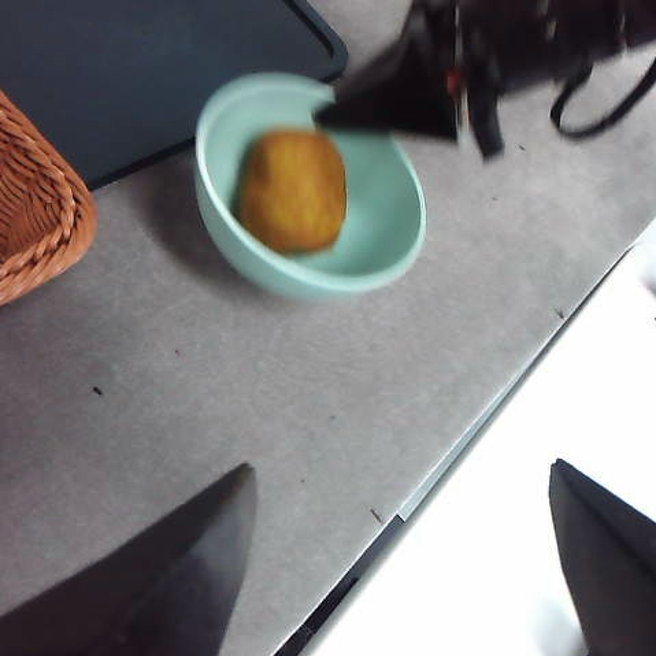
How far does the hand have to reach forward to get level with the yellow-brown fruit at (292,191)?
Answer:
0.243 metres
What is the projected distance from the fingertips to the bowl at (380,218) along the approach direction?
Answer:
0.289 metres
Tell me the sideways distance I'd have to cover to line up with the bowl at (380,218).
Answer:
left: 0.017 metres
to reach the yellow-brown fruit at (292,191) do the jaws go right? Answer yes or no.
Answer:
no
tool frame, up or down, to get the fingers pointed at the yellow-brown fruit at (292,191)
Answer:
up
